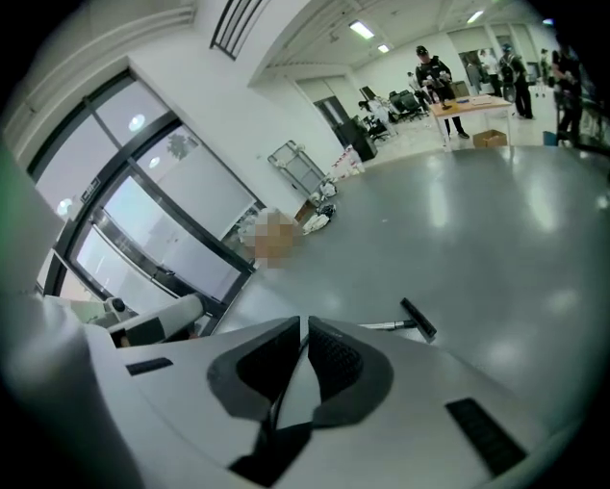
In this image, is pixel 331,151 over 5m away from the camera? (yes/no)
no

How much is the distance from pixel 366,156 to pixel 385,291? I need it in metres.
around 3.62m

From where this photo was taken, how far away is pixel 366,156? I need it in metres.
around 3.20m

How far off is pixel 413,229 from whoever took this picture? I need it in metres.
around 0.98m

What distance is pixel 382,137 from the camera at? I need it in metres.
around 3.72m

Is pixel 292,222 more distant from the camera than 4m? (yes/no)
no

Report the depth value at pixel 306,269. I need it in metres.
around 1.51m

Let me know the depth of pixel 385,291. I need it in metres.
around 0.85m

